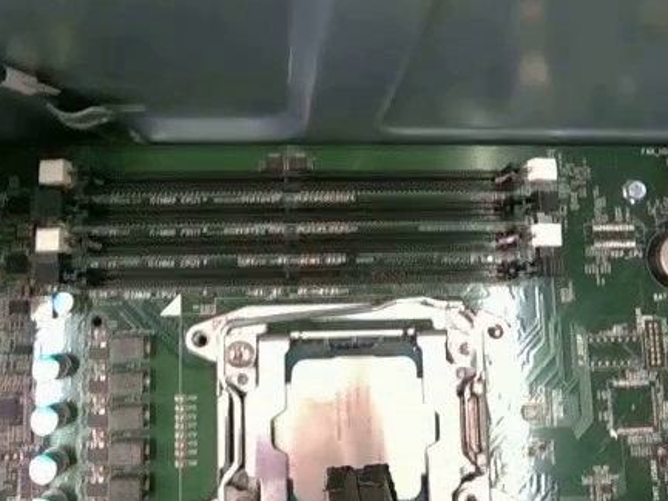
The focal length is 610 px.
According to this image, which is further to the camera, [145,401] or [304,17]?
[145,401]

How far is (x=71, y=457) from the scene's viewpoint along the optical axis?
18.4cm

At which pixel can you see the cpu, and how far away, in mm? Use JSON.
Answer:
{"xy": [347, 416], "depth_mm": 186}

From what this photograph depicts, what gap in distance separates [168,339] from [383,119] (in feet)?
0.316

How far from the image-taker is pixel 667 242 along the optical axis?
0.206 m

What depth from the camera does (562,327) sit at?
0.204m

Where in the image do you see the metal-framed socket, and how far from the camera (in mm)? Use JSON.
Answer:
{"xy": [235, 404], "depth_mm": 186}

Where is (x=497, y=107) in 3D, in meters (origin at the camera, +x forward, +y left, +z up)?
(0.182, -0.048, 0.042)

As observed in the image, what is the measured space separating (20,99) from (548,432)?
0.188 metres

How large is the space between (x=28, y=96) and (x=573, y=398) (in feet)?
0.618

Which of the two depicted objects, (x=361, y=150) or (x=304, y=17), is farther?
(x=361, y=150)

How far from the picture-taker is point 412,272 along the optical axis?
0.199m

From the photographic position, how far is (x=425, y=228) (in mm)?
201

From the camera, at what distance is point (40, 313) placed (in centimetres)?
18.8

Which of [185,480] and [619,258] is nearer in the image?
[185,480]

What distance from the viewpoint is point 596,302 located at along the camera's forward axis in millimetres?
207

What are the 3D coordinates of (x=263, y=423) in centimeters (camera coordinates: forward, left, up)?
(18.5, 2.2, -5.2)

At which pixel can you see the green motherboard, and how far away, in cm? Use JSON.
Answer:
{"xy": [633, 383], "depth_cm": 20.4}

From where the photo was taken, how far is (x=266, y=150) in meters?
0.202

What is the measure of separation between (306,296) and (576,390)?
0.309 ft
